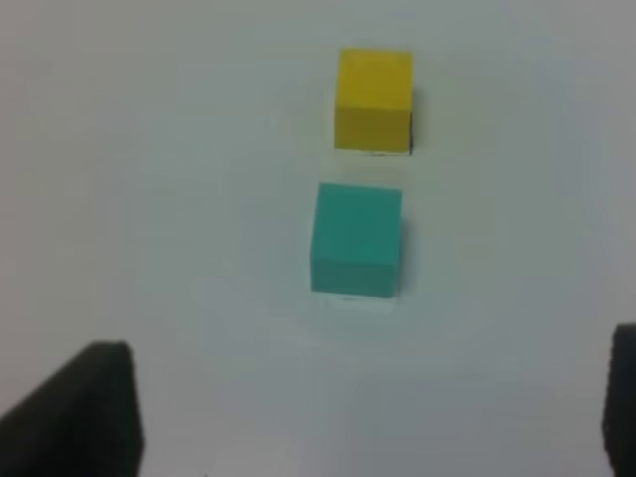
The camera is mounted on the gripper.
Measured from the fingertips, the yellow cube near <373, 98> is 0.288 meters away.
